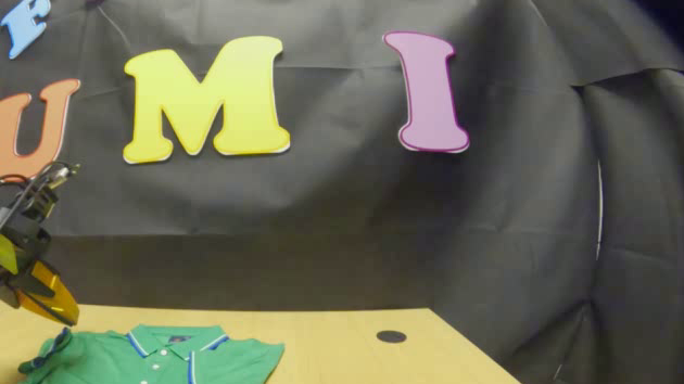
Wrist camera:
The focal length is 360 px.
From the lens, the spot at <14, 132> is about 59.0 cm away.
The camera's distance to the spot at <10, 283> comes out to 23.4 cm.
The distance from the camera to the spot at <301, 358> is 44.2 cm.
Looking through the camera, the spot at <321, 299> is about 67.4 cm away.
